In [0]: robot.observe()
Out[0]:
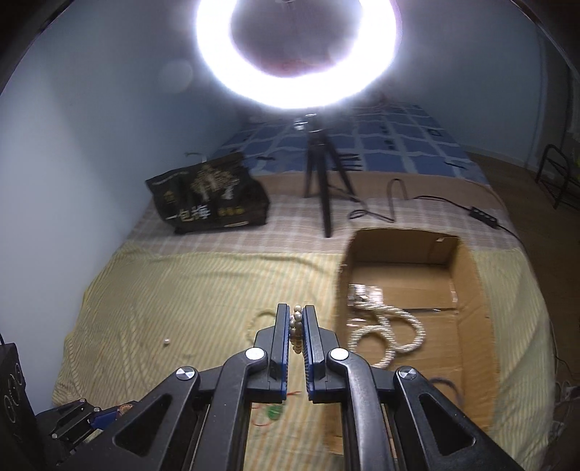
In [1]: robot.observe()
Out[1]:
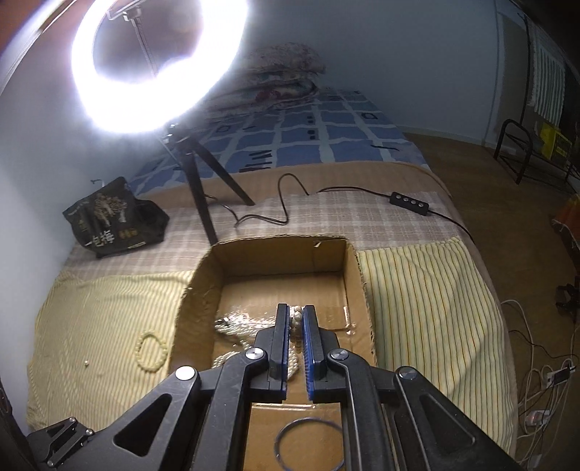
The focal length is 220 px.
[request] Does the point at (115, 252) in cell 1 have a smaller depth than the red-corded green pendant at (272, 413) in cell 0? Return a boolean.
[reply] False
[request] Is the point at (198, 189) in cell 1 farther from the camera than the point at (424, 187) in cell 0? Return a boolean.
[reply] False
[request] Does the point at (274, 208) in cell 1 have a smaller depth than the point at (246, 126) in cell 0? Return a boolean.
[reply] True
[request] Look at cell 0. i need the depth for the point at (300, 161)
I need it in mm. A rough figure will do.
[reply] Roughly 610 mm
